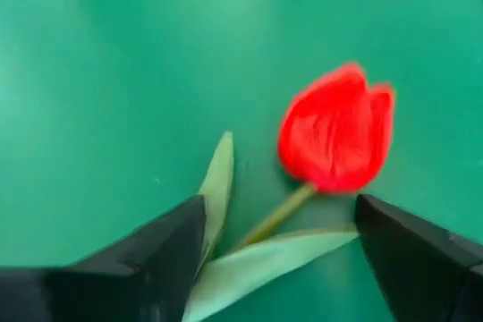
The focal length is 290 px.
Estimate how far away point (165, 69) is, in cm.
13.9
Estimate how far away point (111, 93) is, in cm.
13.7
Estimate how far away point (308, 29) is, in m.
0.14
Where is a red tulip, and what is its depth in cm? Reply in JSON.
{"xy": [338, 127], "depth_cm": 11.1}
